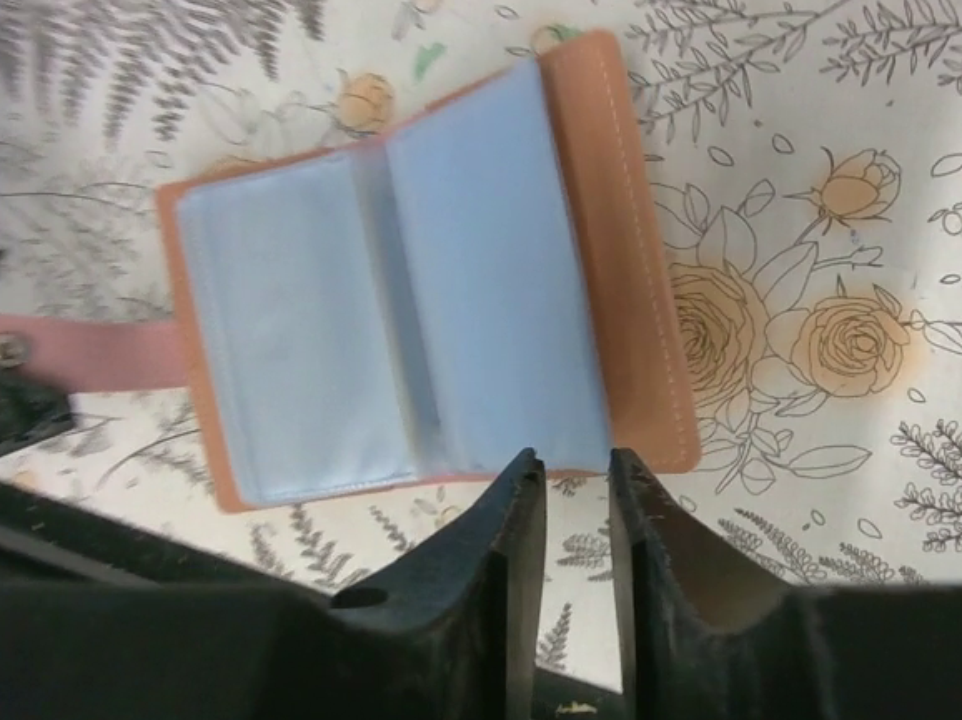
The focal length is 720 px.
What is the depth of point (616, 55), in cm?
17.2
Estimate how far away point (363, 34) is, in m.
0.21
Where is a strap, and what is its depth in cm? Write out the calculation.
Location: (87, 356)
Edge pixels: (64, 389), (67, 320)
Size in pixels = √((67 - 64)² + (389 - 320)²) = 69 px
Real size ≈ 2.0 cm
Distance = focal length × real size / size in pixels = 720 × 2.0 / 69 = 20.9 cm
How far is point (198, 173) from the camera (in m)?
0.23
